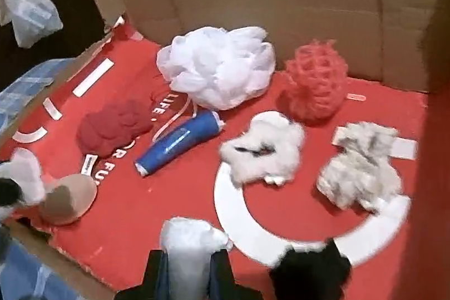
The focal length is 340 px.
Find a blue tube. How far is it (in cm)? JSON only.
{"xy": [177, 144], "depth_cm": 27.1}
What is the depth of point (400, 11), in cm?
20.6
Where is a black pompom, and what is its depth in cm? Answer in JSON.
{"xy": [311, 280], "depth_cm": 14.7}
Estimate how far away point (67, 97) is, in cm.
34.3
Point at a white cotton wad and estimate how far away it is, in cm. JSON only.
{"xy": [188, 264], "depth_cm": 11.3}
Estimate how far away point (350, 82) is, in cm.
27.7
